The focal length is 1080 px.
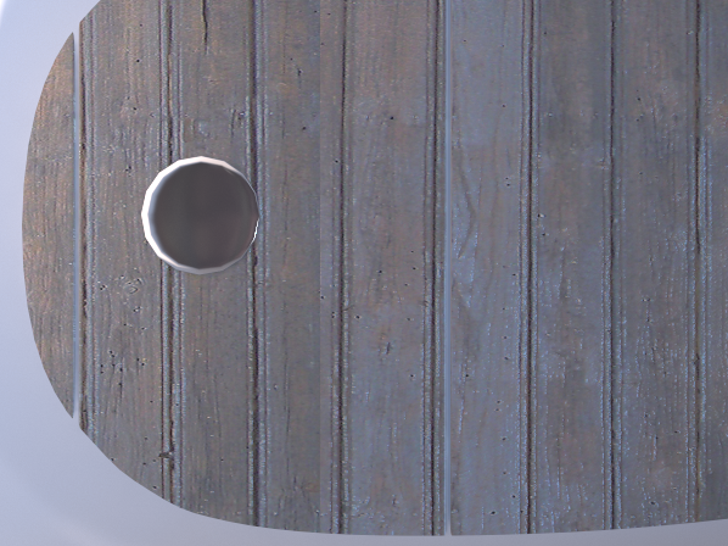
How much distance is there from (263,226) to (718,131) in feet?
1.60

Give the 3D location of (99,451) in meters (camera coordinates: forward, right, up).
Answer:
(1.16, -0.28, -0.19)

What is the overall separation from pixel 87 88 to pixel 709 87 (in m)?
0.65

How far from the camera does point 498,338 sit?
3.69 feet

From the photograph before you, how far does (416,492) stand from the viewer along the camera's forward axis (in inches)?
44.7

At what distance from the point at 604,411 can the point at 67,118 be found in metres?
0.64

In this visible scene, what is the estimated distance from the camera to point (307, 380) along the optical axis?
114cm

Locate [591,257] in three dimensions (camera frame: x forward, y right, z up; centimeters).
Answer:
(111, 24, 2)

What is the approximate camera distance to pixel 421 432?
1.13 metres

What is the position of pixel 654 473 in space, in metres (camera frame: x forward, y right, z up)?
(1.11, 0.30, -0.21)

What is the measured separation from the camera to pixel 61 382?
117 cm

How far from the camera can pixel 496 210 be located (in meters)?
1.12

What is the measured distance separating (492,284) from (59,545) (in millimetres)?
508

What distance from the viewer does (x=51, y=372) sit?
1166 millimetres

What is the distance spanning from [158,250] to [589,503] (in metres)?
0.52

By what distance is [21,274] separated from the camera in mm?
1166

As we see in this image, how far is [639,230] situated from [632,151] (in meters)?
0.08

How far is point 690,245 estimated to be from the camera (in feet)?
3.62
